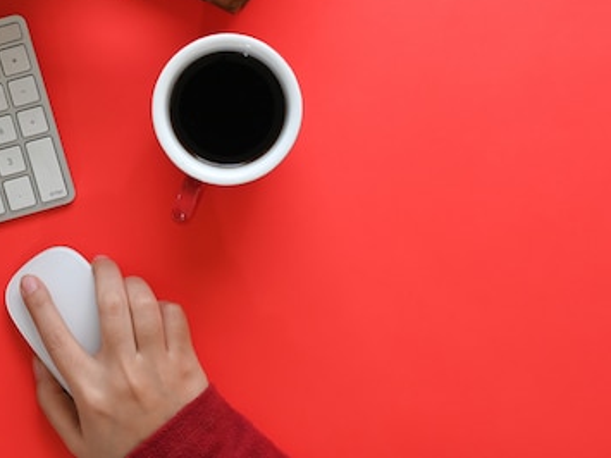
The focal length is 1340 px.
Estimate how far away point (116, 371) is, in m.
0.854
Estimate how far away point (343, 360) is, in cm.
86.9
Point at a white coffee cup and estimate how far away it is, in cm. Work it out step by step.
Position in the image: (224, 112)
Edge pixels: (179, 221), (257, 40)
Size in pixels = √((257 − 179)² + (221 − 40)²) = 197 px
True size ≈ 11.7 cm
Depth = focal length × true size ÷ size in pixels = 1340 × 11.7 ÷ 197 = 79.6 cm
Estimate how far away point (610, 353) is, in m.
0.876
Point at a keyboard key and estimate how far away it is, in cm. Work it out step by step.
Position in the image: (47, 169)
Edge pixels: (37, 140), (55, 198)
Size in pixels = √((55 − 37)² + (198 − 140)²) = 61 px
True size ≈ 3.9 cm
Depth = focal length × true size ÷ size in pixels = 1340 × 3.9 ÷ 61 = 85.7 cm
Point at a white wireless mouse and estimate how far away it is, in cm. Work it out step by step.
Position in the image: (66, 298)
Edge pixels: (50, 248), (69, 391)
Size in pixels = √((69 − 50)² + (391 − 248)²) = 144 px
True size ≈ 9.2 cm
Depth = focal length × true size ÷ size in pixels = 1340 × 9.2 ÷ 144 = 85.6 cm
